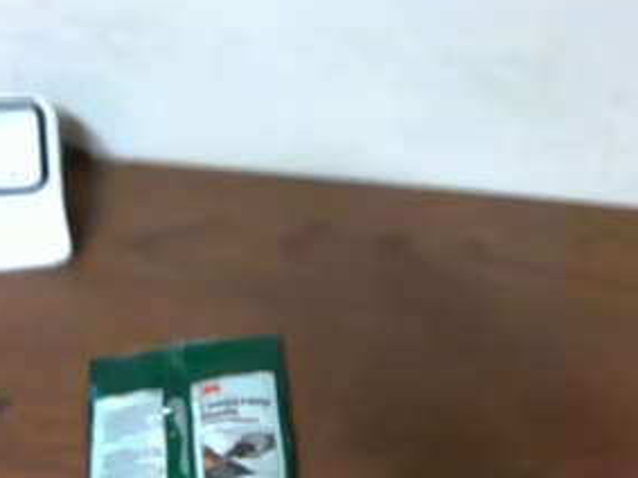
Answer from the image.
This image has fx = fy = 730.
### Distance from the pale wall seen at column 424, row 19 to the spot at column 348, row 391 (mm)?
Just about 308 millimetres.

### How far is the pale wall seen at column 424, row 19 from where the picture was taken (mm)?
Around 605 millimetres.

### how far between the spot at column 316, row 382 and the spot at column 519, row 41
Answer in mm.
approx 329 millimetres

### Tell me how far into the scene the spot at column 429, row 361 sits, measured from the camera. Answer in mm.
Close to 591 millimetres.

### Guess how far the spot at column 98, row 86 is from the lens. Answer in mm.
Approximately 671 millimetres.

